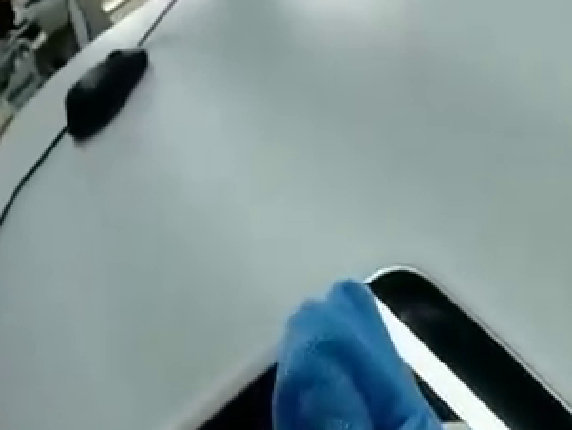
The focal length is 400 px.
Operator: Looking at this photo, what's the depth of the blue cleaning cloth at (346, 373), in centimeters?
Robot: The range from the camera to the blue cleaning cloth at (346, 373) is 11.3 centimeters.
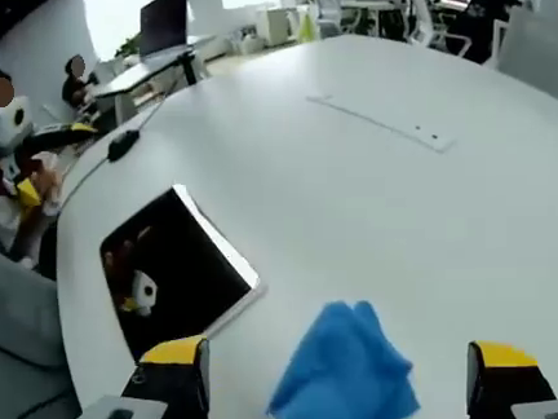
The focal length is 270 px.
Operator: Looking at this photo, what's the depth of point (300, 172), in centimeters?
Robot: The range from the camera to point (300, 172) is 35.6 centimeters.
